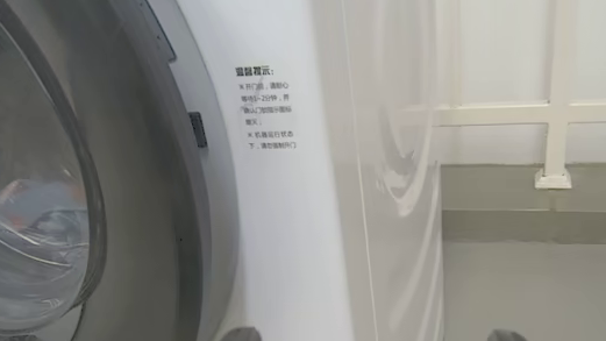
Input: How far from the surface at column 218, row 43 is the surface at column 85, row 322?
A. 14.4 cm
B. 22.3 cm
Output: B
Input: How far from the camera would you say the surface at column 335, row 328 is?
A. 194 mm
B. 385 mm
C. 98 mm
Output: B
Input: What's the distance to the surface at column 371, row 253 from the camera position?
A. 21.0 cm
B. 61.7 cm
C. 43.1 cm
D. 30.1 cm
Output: C
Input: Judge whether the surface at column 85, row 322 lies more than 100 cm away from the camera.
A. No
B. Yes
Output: A
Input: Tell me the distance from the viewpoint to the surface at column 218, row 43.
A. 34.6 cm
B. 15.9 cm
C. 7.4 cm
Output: A
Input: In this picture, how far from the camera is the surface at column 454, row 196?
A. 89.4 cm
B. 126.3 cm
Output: B
